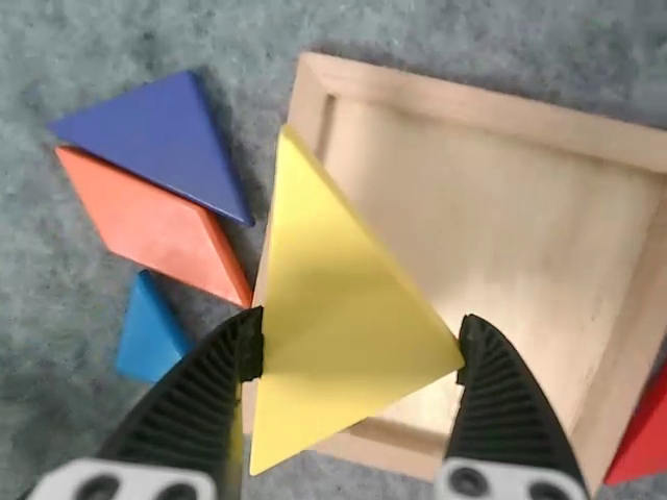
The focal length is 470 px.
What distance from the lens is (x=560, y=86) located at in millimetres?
135

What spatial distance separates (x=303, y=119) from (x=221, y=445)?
3.56 inches

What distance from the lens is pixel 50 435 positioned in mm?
173

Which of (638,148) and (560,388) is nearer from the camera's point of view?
(638,148)

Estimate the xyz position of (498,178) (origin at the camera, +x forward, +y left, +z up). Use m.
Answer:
(0.139, -0.046, 0.021)

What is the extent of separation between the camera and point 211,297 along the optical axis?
0.516ft

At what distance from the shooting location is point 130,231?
0.146 meters

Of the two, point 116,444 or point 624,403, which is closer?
point 116,444

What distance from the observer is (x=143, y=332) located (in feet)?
0.498

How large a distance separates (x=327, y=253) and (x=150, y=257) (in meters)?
0.072

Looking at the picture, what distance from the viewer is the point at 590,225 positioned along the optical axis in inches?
5.50

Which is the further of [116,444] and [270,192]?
[270,192]

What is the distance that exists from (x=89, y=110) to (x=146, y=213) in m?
0.034

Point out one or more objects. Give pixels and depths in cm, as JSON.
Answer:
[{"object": "large yellow triangle", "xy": [334, 314], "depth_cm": 11.1}, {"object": "square wooden tray", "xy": [500, 240], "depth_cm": 14.3}]

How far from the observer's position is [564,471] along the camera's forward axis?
3.00 inches

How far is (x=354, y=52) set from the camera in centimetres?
13.8

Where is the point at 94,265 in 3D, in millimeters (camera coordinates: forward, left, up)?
(158, 83, -5)

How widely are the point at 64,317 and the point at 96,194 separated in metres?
0.049
